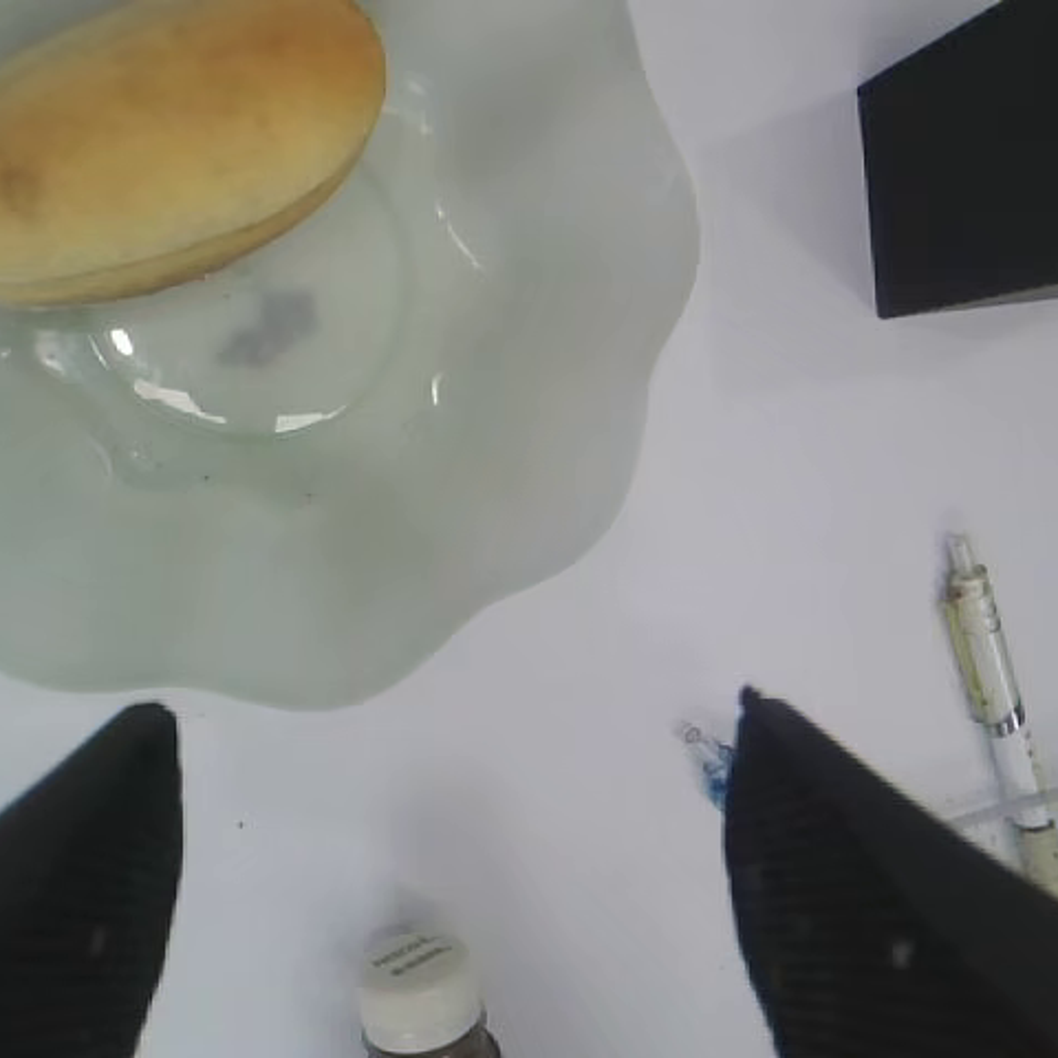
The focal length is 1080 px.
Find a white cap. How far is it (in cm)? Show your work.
Pixel: (422, 1003)
Edge pixels: (361, 1007), (474, 979)
Span in pixels = √((474 - 361)² + (1007 - 979)²) = 116 px
Actual span ≈ 3.0 cm
Depth = focal length · actual span / span in pixels = 1080 · 3.0 / 116 = 27.9 cm
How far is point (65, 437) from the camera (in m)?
0.29
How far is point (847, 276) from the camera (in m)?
0.33
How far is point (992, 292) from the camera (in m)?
0.28
